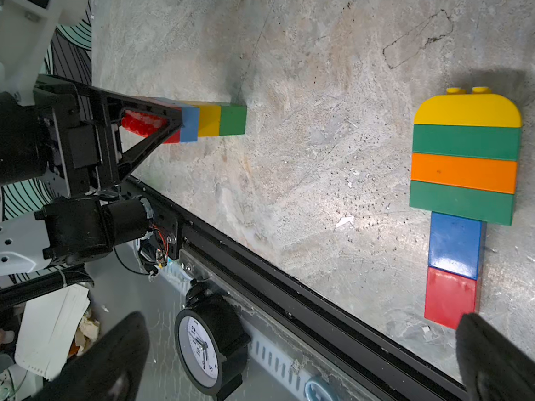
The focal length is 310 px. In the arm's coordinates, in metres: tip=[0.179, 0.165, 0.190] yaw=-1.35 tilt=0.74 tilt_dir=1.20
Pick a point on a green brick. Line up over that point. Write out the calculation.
Green brick: at (463, 202)
Where the gripper would land: (433, 219)
Error right in the image ≈ 0.019 m
Error up in the image ≈ 0.014 m
Image right, in the arm's axes = (cos(yaw), sin(yaw)) = (cos(-1.35), sin(-1.35)) = (0.219, -0.976)
Image up, in the arm's axes = (-sin(yaw), cos(yaw)) = (0.976, 0.219)
Move = error right × image right + error up × image up = 0.019 × (0.219, -0.976) + 0.014 × (0.976, 0.219) = (0.018, -0.015) m
Goal = tip + move = (0.179, 0.165) + (0.018, -0.015) = (0.197, 0.150) m
Length of the move = √(0.018² + (-0.015)²) = 0.023 m
Already lined up (within 0.02 m)? 0.023 ≥ 0.02, so no
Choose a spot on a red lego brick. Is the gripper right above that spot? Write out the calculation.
Red lego brick: at (451, 292)
Where the gripper would land: (433, 219)
Error right in the image ≈ 0.014 m
Error up in the image ≈ -0.047 m
Image right, in the arm's axes = (cos(yaw), sin(yaw)) = (cos(-1.35), sin(-1.35)) = (0.219, -0.976)
Image up, in the arm's axes = (-sin(yaw), cos(yaw)) = (0.976, 0.219)
Move = error right × image right + error up × image up = 0.014 × (0.219, -0.976) + (-0.047) × (0.976, 0.219) = (-0.043, -0.024) m
Goal = tip + move = (0.179, 0.165) + (-0.043, -0.024) = (0.136, 0.141) m
Length of the move = √((-0.043)² + (-0.024)²) = 0.049 m
Lined up (within 0.02 m)? 0.049 ≥ 0.02, so no
